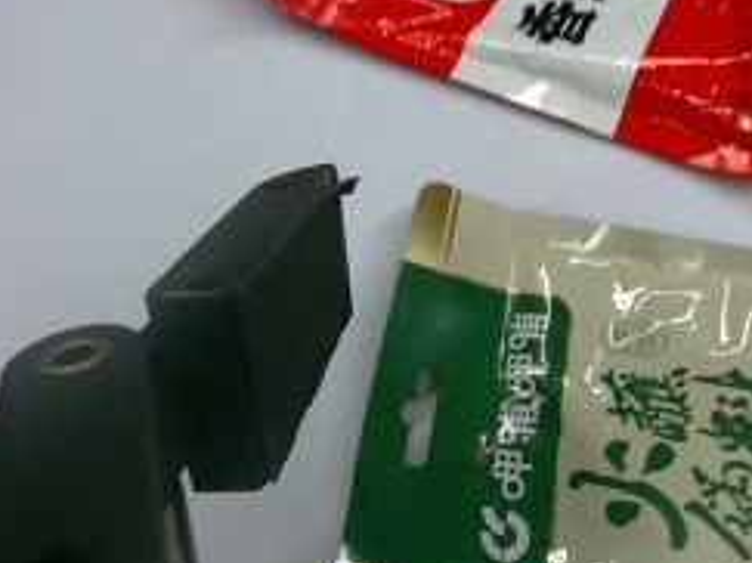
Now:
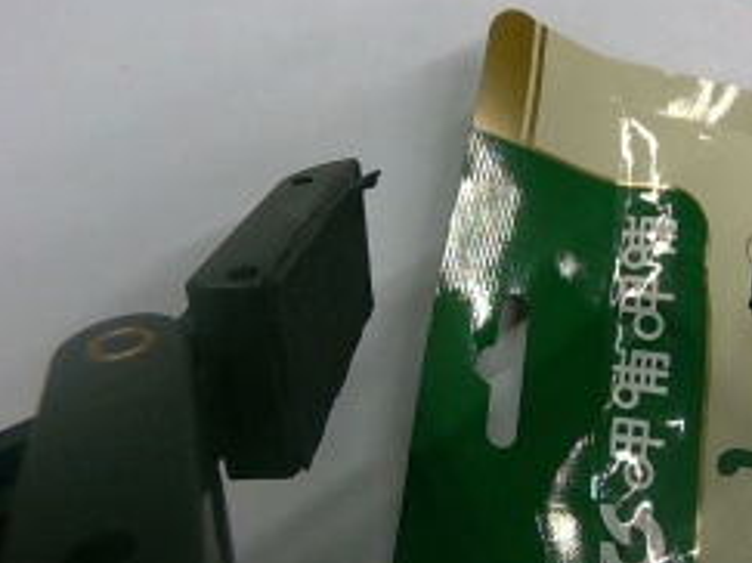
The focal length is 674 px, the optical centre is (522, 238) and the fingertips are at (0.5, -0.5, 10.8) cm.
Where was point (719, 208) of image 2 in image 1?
[582, 310]
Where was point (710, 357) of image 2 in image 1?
[564, 409]
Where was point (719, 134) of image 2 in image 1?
[588, 257]
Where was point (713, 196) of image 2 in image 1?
[579, 301]
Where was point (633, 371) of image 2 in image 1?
[512, 418]
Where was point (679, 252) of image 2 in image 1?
[549, 339]
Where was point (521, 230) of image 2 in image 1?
[438, 325]
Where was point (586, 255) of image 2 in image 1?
[482, 341]
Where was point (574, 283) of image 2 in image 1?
[473, 359]
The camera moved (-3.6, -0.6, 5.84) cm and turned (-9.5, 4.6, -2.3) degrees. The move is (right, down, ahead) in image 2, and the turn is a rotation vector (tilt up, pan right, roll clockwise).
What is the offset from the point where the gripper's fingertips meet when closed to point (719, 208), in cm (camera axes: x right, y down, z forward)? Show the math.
Match in image 1: (582, 310)
Lens distortion: small
Without the rotation = (582, 310) rotated by (9.5, -4.6, 2.3) degrees = (527, 199)
Parallax in x = 527 - 719 = -192 px
Pixels from centre = 527 - 522 = 5 px
Depth = (focal length · move right - pixels from centre · move ahead) / parallax = (674 · (-3.6) - 5 · 5.84) / (-192) = (-2426.4 - 29.2) / (-192) = -2455.6 / (-192) = 12.8 cm
Right of the camera = (x - centre x) · depth / focal length = (719 - 522) · 12.8 / 674 = 3.7 cm
Down from the camera = (y - centre y) · depth / focal length = (208 - 238) · 12.8 / 674 = -0.6 cm
From the fingertips = (right, down, depth) - fingertips = (3.7, -0.6, 12.8) - (0.5, -0.5, 10.8) = (3.2, -0.1, 2.0) cm
Between the fingers? no
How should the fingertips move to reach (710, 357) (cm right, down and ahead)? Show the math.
Match in image 1: (564, 409)
Lens distortion: small
Without the rotation = (564, 409) rotated by (9.5, -4.6, 2.3) degrees = (505, 294)
Parallax in x = 505 - 710 = -205 px
Pixels from centre = 505 - 522 = -17 px
Depth = (focal length · move right - pixels from centre · move ahead) / parallax = (674 · (-3.6) - (-17) · 5.84) / (-205) = (-2426.4 - (-99.28)) / (-205) = -2327.12 / (-205) = 11.4 cm
Right of the camera = (x - centre x) · depth / focal length = (710 - 522) · 11.4 / 674 = 3.2 cm
Down from the camera = (y - centre y) · depth / focal length = (357 - 238) · 11.4 / 674 = 2.0 cm
From the fingertips = (right, down, depth) - fingertips = (3.2, 2.0, 11.4) - (0.5, -0.5, 10.8) = (2.7, 2.5, 0.6) cm
Between the fingers? no
